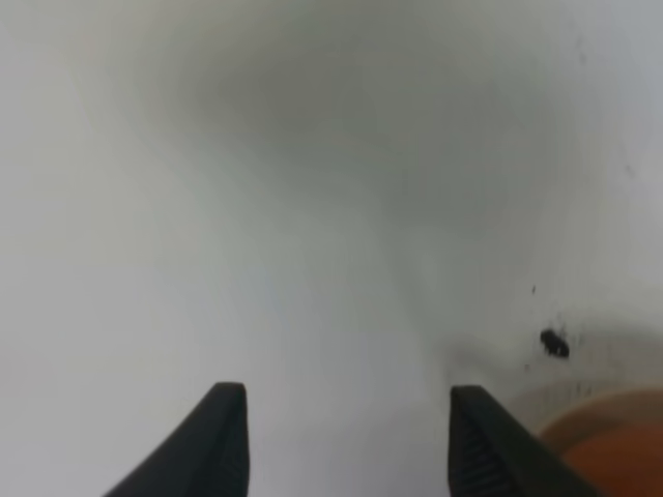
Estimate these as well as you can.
- What's the length of the vector from point (98, 420) to point (141, 440)?
A: 2.0cm
B: 4.1cm
- A: 2.0cm
- What's the length of the vector from point (640, 426) to point (201, 272)?
A: 8.3cm
B: 16.8cm
- B: 16.8cm
- What's the length of the vector from point (321, 177) to point (217, 157)?
A: 7.7cm
B: 4.3cm
- B: 4.3cm
- depth from camera for point (640, 426)
A: 21.4cm
B: 32.4cm
- A: 21.4cm
- Please report the distance between the lens and point (201, 272).
A: 89.9cm
B: 47.7cm
C: 13.4cm
D: 25.3cm
- D: 25.3cm
- Where along the depth axis is point (217, 157), counting from the camera?
A: 15.4cm
B: 25.1cm
- B: 25.1cm
- Is point (559, 166) farther from the camera than point (98, 420)?
A: No
B: Yes
- A: No
- please estimate depth for point (141, 440)
A: 25.9cm
B: 5.5cm
C: 2.5cm
D: 12.0cm
- A: 25.9cm
